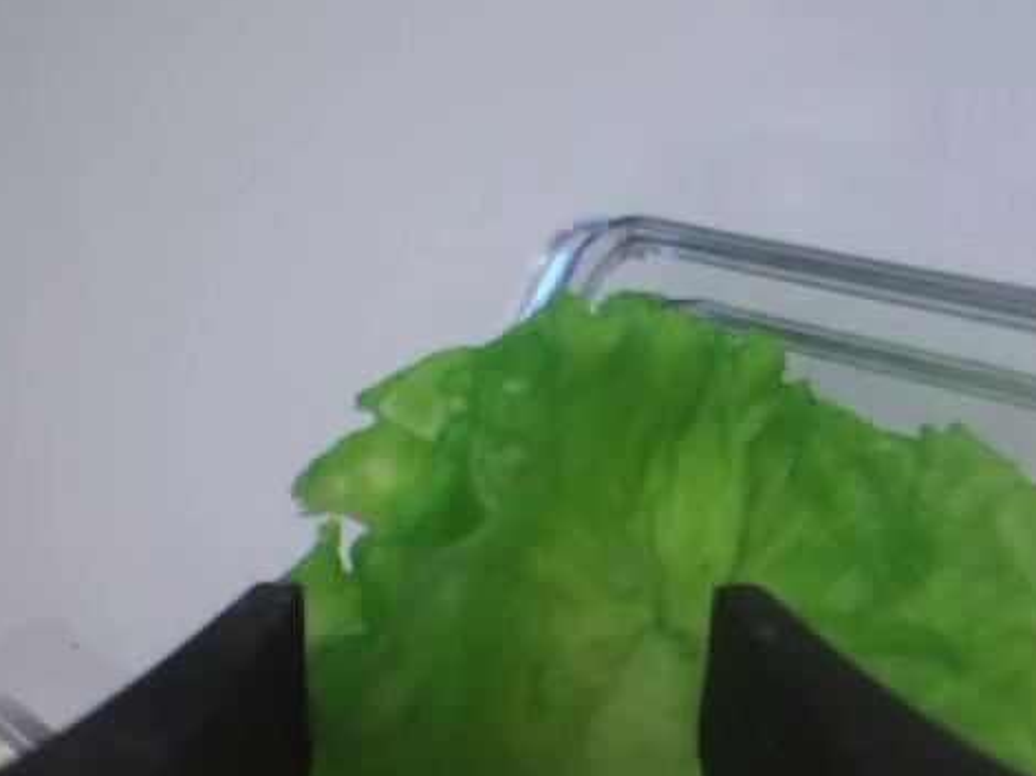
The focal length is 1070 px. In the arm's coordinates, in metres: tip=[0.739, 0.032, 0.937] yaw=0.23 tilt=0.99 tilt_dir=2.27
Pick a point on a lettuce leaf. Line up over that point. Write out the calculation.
Lettuce leaf: pixel (554, 486)
Spot straight below the gripper: (614, 707)
Error right in the picture ~ -0.001 m
Error up in the picture ~ 0.027 m
Picture right, in the arm's axes = (cos(yaw), sin(yaw)) = (cos(0.23), sin(0.23)) = (0.974, 0.228)
Picture up, in the arm's axes = (-sin(yaw), cos(yaw)) = (-0.228, 0.974)
Move = error right * picture right + error up * picture up = -0.001 * (0.974, 0.228) + 0.027 * (-0.228, 0.974) = (-0.007, 0.026) m
Target = tip + move = (0.739, 0.032) + (-0.007, 0.026) = (0.732, 0.058) m
Length of the move = sqrt((-0.007)**2 + 0.026**2) = 0.027 m
Lined up already (within 0.02 m)? 0.027 >= 0.02, so no
